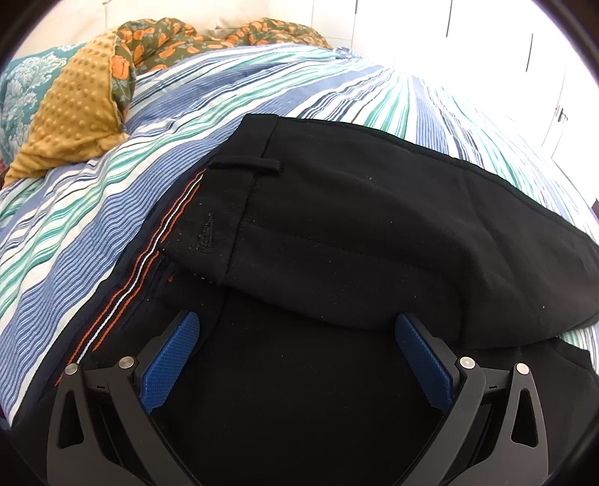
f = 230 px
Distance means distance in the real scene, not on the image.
Prompt: From the spot at (494, 242), how far is the spot at (319, 254)? Answer in a sentence.
Response: Between the spot at (494, 242) and the spot at (319, 254), the distance is 5.5 inches.

Prompt: Less than 10 inches from the camera: is that where the spot at (494, 242) is?
Response: yes

Prompt: Ranking the spot at (249, 69) and the spot at (299, 222) by distance from the camera, which comes out farther? Answer in a sentence.
Response: Given the spot at (249, 69) and the spot at (299, 222), the farther one from the lens is the spot at (249, 69).

Prompt: Distance of the spot at (164, 182) relative to the spot at (249, 69)? Answer in a sentence.
Response: The segment joining the spot at (249, 69) and the spot at (164, 182) has a length of 14.0 inches.

Prompt: How much distance lies between the spot at (443, 234) and the spot at (299, 222), point to point? Answer in a sentence.
Response: Measured in 3D, the distance from the spot at (443, 234) to the spot at (299, 222) is 2.9 inches.

Prompt: what is distance of the spot at (164, 182) to the camera
Answer in a sentence.
Response: The picture puts the spot at (164, 182) at a depth of 5.7 inches.

Prompt: i need the depth for the spot at (280, 252)
Answer in a sentence.
Response: Looking through the camera, the spot at (280, 252) is about 3.9 inches away.

